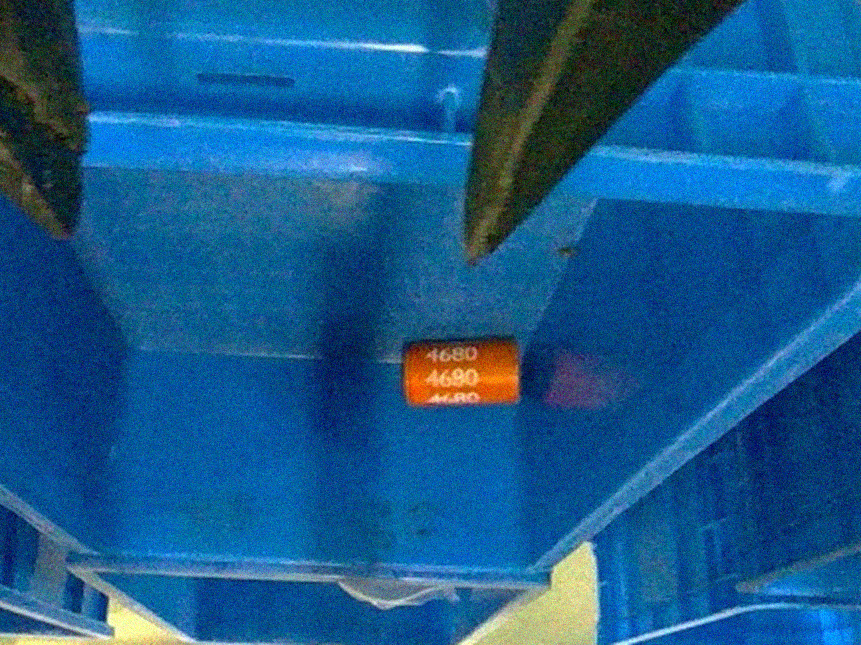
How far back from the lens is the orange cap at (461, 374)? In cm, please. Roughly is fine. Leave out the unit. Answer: 55
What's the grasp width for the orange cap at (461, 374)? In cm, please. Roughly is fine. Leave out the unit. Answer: 4
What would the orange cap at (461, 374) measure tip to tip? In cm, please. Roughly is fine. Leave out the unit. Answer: 8
